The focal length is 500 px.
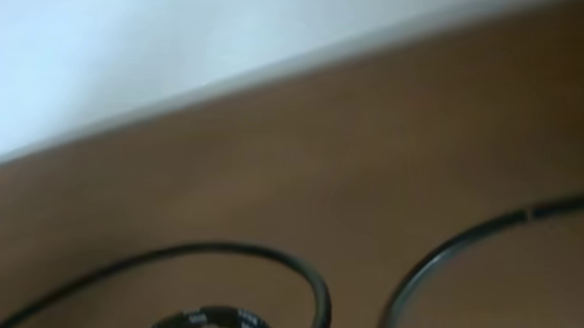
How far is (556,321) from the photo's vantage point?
39.4 centimetres

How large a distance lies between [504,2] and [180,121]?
382 mm

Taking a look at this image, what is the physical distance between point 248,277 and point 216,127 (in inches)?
7.73

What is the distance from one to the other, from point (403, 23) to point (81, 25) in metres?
0.315

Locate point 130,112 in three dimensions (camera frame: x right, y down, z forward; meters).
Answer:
(-0.191, -0.061, 0.603)

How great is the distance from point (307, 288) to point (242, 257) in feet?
0.253

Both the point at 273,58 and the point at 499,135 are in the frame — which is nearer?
the point at 499,135

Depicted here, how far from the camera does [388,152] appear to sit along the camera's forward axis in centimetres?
52.0

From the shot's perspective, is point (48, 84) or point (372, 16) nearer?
point (372, 16)

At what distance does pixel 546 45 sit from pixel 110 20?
443 millimetres

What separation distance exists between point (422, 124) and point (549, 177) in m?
0.133

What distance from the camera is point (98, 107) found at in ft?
1.946

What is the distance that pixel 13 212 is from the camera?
62.5cm

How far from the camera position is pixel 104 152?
634mm

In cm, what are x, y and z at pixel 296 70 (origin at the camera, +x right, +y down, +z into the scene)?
(0.6, -10.2, 56.0)

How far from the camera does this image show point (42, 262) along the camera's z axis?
572 millimetres

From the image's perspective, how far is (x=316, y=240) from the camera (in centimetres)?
49.1

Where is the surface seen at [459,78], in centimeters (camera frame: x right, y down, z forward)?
(17.9, -9.2, 54.0)

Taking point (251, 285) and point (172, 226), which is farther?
point (172, 226)

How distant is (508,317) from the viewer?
0.405m

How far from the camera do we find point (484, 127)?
0.502 metres

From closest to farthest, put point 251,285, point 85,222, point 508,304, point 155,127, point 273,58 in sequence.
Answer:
point 508,304
point 251,285
point 273,58
point 85,222
point 155,127

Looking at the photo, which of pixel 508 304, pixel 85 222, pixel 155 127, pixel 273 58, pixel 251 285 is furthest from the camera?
pixel 155 127
